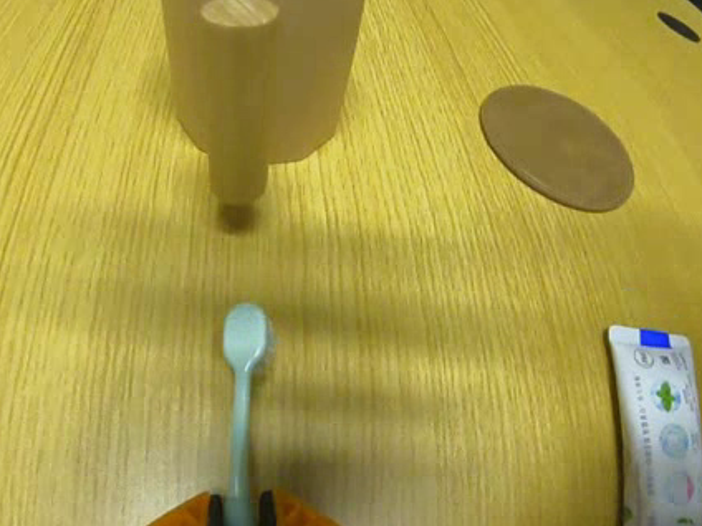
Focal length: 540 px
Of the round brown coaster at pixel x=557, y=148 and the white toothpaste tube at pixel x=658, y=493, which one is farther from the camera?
the round brown coaster
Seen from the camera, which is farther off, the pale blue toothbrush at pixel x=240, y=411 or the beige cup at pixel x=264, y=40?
the pale blue toothbrush
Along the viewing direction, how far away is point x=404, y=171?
22.8cm
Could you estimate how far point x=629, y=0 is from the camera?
44.7cm
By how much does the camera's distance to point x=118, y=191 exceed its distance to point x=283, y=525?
7.4cm
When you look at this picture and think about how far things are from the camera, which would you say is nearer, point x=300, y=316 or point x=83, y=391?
point x=83, y=391
